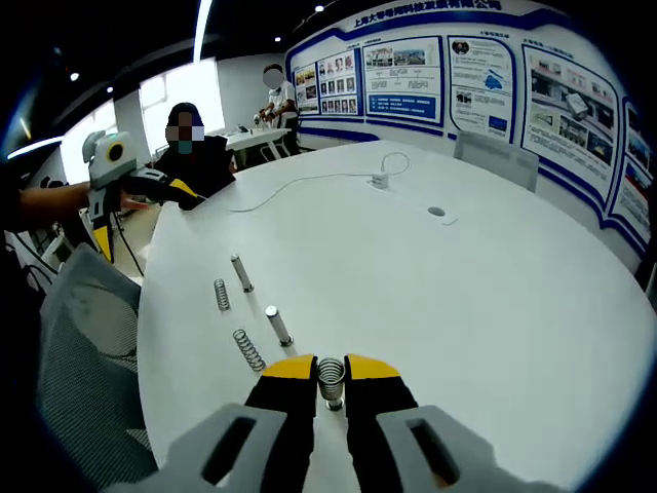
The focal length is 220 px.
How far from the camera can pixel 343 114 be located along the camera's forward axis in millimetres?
2834

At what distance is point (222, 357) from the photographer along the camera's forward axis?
0.201 metres

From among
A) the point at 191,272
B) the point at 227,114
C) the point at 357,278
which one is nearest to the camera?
the point at 357,278

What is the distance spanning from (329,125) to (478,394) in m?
3.891

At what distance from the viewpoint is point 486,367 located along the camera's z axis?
0.166 metres

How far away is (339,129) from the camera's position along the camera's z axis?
3.102m

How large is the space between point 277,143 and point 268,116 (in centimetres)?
52.3

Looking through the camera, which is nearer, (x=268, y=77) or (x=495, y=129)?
(x=495, y=129)

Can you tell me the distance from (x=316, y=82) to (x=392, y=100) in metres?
1.753

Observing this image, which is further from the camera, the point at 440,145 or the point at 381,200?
the point at 440,145

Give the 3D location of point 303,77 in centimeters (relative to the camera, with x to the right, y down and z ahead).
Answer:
(-54.9, -337.6, 308.8)

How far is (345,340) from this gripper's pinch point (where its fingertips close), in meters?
0.097

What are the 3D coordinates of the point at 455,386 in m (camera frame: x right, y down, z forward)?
(0.121, 0.130, 0.159)

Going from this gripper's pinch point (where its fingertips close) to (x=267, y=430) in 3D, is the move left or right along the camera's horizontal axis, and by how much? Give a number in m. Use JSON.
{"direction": "left", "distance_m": 0.022}

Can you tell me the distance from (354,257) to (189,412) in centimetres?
30.3

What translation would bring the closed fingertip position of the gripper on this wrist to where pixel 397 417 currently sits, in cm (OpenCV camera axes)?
(1.6, -1.2, -7.5)

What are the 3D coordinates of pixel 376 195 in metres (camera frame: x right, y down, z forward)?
(0.103, -0.138, 0.488)

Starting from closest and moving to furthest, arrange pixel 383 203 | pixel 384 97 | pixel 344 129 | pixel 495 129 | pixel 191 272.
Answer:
pixel 191 272
pixel 383 203
pixel 495 129
pixel 384 97
pixel 344 129

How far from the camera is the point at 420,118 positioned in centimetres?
188.6

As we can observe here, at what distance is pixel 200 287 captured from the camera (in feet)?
0.953

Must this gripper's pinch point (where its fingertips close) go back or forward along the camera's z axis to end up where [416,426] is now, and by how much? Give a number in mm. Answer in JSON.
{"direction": "back", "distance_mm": 78}

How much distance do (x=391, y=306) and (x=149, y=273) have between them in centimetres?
44.7

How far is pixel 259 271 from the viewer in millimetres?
310

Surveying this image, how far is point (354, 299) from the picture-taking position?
261 millimetres

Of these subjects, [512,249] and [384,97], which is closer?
[512,249]

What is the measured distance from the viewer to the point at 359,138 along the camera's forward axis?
2.838 metres

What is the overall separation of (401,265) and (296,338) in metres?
0.177
